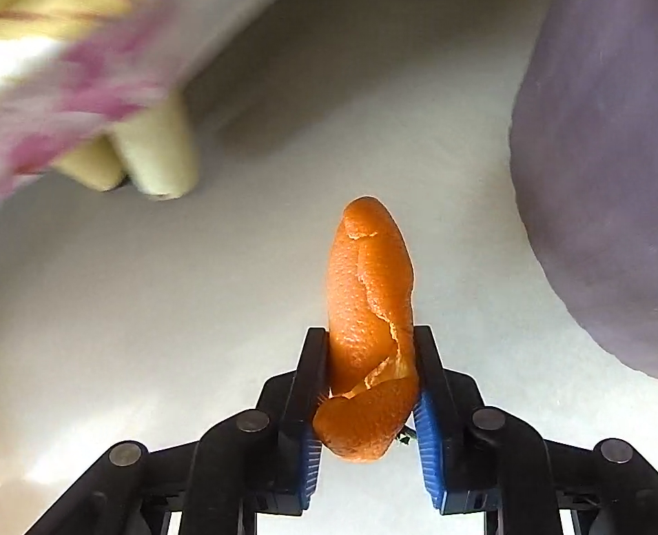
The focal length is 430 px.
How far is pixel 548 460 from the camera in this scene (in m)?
0.062

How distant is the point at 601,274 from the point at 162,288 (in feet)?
0.552

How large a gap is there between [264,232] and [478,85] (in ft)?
0.406

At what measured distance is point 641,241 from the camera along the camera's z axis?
95 millimetres

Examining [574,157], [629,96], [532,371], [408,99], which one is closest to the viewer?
[629,96]

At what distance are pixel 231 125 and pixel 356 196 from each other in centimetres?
6.7

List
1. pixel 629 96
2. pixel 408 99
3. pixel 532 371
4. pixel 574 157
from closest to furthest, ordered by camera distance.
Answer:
pixel 629 96 → pixel 574 157 → pixel 532 371 → pixel 408 99

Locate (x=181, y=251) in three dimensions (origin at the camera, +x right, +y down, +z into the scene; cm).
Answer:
(-6.2, -0.6, 17.1)

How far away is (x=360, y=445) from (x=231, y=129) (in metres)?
0.148

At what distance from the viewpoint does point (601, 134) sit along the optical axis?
0.311ft

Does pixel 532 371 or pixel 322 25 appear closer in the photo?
pixel 532 371

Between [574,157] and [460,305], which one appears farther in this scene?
[460,305]

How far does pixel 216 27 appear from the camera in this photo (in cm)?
8.5

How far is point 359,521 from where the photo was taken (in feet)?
0.463

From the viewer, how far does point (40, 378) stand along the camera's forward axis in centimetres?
16.2

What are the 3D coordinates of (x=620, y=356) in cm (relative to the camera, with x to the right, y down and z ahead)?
(12.4, 4.1, 14.9)

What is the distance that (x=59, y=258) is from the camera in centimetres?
17.3

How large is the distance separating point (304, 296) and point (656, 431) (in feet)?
0.578

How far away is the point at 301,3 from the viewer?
200 millimetres

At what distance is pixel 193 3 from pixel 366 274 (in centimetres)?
7.8

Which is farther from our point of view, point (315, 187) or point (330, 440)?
point (315, 187)

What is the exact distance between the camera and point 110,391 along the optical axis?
0.524 ft

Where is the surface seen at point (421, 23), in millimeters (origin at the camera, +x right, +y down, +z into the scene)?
(47, -128, 193)
